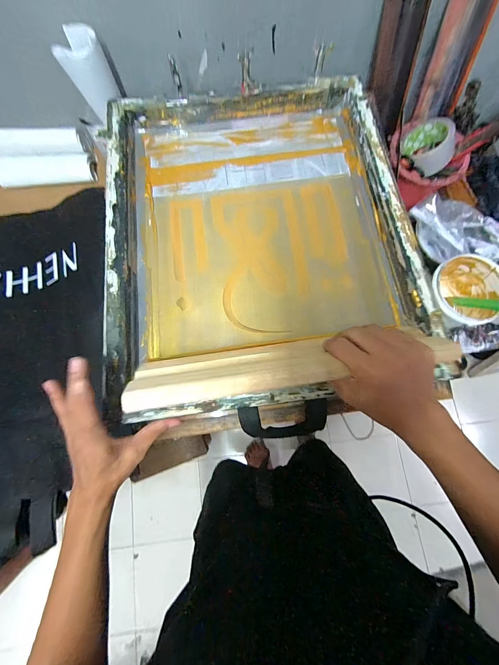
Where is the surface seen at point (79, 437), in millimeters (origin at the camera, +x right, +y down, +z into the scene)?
(-187, 116, 315)

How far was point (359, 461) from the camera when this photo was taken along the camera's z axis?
1.244 metres

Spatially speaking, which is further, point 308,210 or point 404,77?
point 404,77

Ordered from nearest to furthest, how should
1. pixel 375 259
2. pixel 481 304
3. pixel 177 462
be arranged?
1. pixel 375 259
2. pixel 481 304
3. pixel 177 462

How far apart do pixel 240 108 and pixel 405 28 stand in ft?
1.113

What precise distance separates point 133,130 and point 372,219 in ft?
1.510

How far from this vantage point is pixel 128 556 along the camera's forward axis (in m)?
1.227

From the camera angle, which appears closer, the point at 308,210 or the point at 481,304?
the point at 308,210

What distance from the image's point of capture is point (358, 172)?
1.651ft

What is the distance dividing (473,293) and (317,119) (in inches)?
18.16

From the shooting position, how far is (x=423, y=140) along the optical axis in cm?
60.6

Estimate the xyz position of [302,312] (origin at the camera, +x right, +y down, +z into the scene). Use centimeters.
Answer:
(7.9, -3.0, 43.1)

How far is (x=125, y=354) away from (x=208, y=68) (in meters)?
0.619

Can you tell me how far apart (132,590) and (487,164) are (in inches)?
72.62

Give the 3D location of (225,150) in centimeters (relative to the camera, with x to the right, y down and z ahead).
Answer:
(-4.5, -33.3, 52.3)

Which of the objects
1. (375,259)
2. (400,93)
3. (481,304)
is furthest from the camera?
(400,93)

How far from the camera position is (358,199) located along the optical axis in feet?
1.607

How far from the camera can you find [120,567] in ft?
3.944

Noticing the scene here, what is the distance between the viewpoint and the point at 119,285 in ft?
1.325

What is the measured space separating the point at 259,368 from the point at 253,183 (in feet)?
1.200

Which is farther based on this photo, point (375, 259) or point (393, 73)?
point (393, 73)

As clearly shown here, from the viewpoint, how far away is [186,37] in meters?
0.542

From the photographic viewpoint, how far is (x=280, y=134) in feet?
1.757
